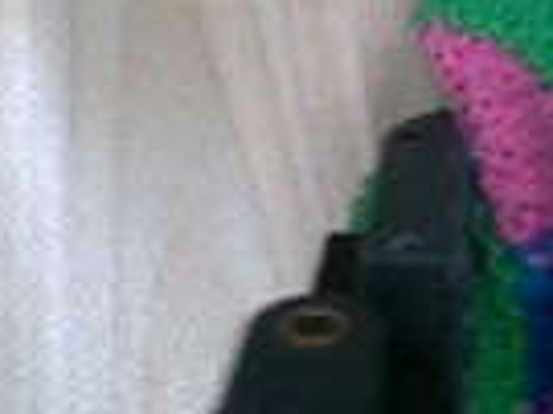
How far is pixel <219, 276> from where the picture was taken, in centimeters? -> Looks like 12.1 centimeters.
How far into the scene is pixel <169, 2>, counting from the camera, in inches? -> Roughly 5.0 inches from the viewpoint.
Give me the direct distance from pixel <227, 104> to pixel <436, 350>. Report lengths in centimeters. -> Approximately 6.4 centimeters.
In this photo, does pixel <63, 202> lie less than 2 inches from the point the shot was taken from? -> nope
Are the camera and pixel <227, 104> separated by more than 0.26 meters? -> nope
